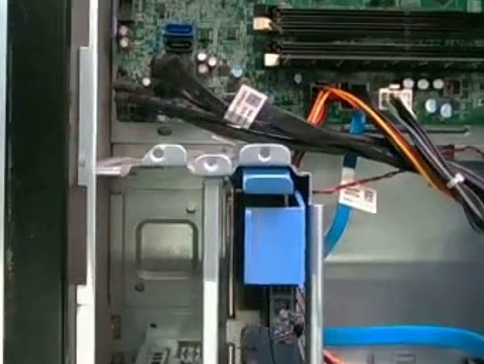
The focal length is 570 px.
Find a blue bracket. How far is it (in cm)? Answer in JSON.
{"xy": [274, 229], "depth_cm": 19.2}
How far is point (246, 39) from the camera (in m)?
0.33
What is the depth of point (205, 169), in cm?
19.0
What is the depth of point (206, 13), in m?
0.33
